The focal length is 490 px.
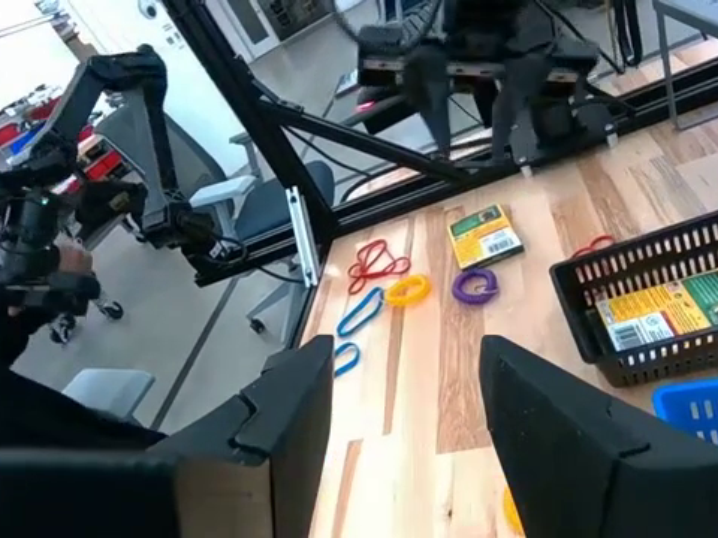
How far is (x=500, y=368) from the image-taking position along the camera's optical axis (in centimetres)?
9.1

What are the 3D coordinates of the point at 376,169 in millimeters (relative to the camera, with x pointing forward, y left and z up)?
(873, -31, 179)

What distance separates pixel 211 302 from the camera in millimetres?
2769

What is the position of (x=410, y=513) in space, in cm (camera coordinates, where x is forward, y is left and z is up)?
(36.4, -3.9, -18.5)

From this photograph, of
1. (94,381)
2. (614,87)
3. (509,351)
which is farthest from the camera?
(94,381)

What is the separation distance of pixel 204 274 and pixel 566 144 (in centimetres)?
61.8

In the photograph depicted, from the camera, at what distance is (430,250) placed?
623 mm

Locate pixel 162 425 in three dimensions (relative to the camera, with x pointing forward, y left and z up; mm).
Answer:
(2081, 848, -674)

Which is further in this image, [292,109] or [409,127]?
[409,127]

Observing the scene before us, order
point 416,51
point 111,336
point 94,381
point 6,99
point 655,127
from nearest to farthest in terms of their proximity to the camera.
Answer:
1. point 416,51
2. point 655,127
3. point 94,381
4. point 111,336
5. point 6,99

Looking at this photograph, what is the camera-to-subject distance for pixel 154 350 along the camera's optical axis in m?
2.647

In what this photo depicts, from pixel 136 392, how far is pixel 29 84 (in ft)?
15.496

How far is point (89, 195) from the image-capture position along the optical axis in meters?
3.546

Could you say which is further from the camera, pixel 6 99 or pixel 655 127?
pixel 6 99

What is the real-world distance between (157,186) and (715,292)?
2.452 feet

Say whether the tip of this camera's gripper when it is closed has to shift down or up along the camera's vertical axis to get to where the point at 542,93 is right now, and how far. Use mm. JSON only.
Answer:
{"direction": "up", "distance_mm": 170}

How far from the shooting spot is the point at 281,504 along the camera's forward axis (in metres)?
0.064

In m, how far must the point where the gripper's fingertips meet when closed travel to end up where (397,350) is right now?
0.408

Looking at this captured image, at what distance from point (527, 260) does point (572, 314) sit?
0.157 m

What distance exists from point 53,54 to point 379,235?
16.928 ft

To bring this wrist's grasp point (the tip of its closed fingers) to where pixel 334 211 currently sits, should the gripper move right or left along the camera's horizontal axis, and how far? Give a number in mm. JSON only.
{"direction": "left", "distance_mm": 51}

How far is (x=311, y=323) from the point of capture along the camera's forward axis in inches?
24.57

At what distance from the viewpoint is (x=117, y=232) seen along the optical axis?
168.15 inches

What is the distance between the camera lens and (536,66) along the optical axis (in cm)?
36.6

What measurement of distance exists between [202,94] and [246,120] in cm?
341.9

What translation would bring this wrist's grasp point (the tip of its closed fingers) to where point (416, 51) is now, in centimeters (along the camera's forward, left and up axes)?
(25.9, -3.3, 18.5)
